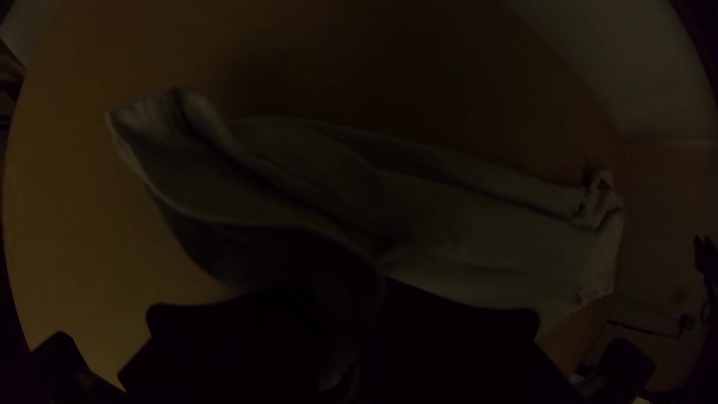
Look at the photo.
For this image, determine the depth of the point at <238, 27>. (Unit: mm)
115
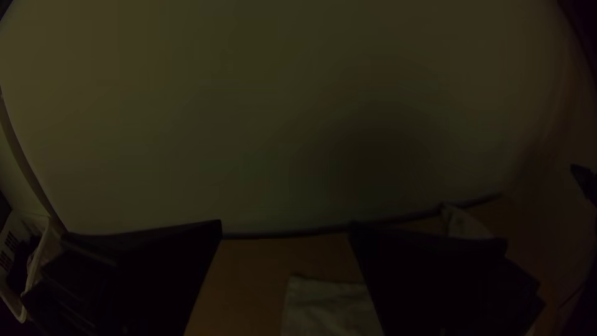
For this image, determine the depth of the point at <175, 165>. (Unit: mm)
297
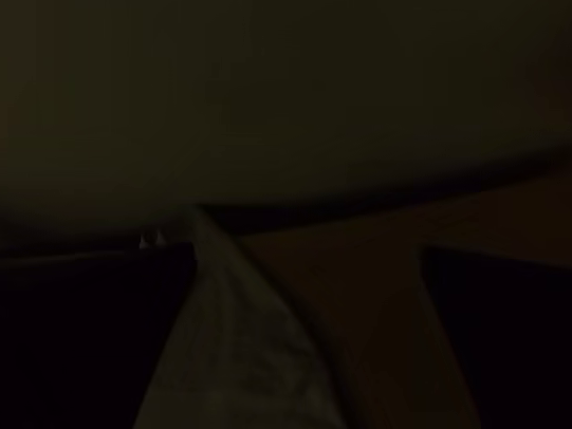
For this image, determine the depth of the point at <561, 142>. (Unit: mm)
290
